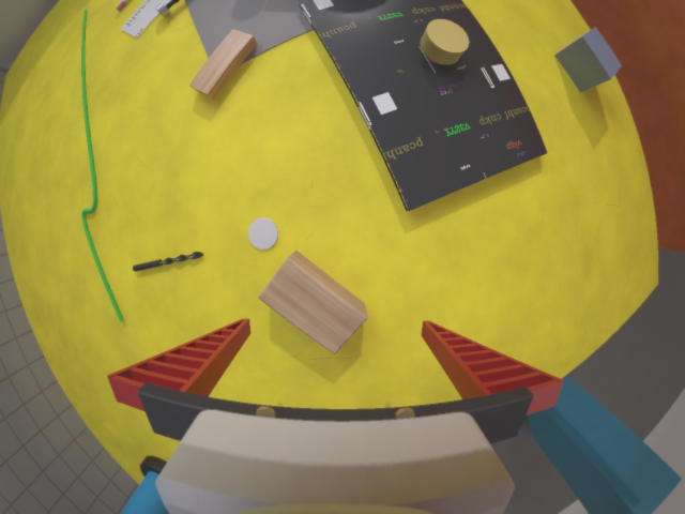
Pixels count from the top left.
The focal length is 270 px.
The depth of the surface at (75, 132) is 183 mm.
The camera sees the coin at (262, 233) at a depth of 201 mm.
The segment joining the block at (314, 302) and the cube at (576, 67) has a length of 351 mm.
The cylinder at (444, 42) sits 145 mm from the camera.
Looking through the camera, the cube at (576, 67) is about 155 mm away.
Of the surface at (226, 67) and the surface at (535, 348), nearest the camera position is the surface at (226, 67).
